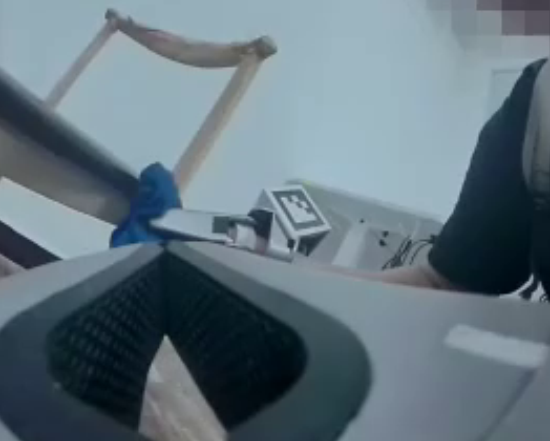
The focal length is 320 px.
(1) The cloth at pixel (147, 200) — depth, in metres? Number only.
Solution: 0.305
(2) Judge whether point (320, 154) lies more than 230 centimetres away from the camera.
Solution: No.
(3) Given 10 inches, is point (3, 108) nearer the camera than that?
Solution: Yes.
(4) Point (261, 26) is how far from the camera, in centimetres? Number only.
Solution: 104.8
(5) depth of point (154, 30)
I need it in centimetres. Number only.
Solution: 50.2
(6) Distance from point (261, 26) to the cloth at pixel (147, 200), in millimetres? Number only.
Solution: 1016
